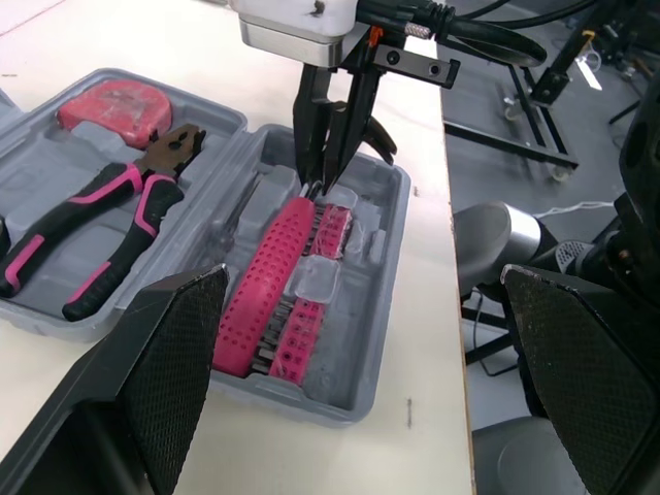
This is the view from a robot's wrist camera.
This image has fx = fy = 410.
The camera is separated from the point at (151, 146) by 26.4cm.
The point at (264, 158) sits 29.5cm from the camera.
The point at (326, 320) lies at roughly 22.4cm from the camera.
The extra depth of the point at (325, 97) over the point at (197, 390) is 14.6cm.
Depth comparison of the point at (236, 366) and the point at (593, 406): the farther is the point at (236, 366).
